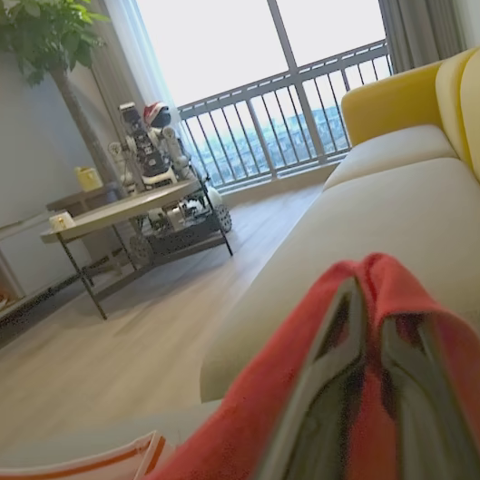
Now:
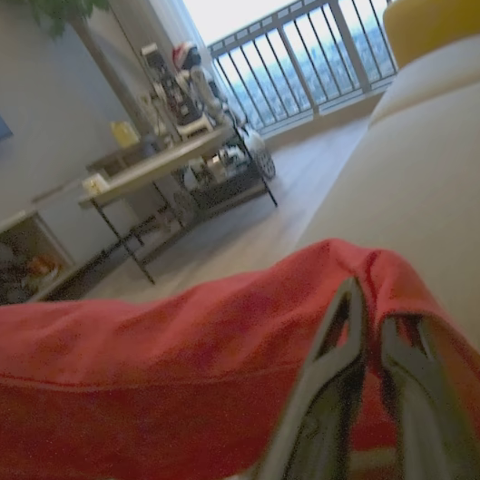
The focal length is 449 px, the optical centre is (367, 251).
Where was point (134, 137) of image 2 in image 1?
[99, 183]
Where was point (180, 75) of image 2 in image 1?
[151, 131]
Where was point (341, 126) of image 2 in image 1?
[297, 191]
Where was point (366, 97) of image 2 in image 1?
[321, 167]
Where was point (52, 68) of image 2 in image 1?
[26, 112]
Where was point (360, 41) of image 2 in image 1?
[320, 119]
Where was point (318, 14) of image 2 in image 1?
[283, 92]
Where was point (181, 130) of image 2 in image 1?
[147, 180]
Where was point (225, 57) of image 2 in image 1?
[193, 119]
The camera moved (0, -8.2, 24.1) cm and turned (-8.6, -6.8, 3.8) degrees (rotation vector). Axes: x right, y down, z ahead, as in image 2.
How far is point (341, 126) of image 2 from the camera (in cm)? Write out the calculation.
In image 1: (297, 191)
Lens distortion: small
With the camera's turn undone = (297, 191) rotated by (8.6, 6.8, -3.8) degrees = (343, 125)
Disparity in x = 343 - 341 = 2 px, too small to triangulate
Depth: about 355.6 cm
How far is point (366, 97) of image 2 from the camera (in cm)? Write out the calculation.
In image 1: (321, 167)
Lens distortion: small
With the camera's turn undone = (321, 167) rotated by (8.6, 6.8, -3.8) degrees = (366, 97)
Disparity in x = 366 - 366 = 0 px, too small to triangulate
Depth: about 360.4 cm
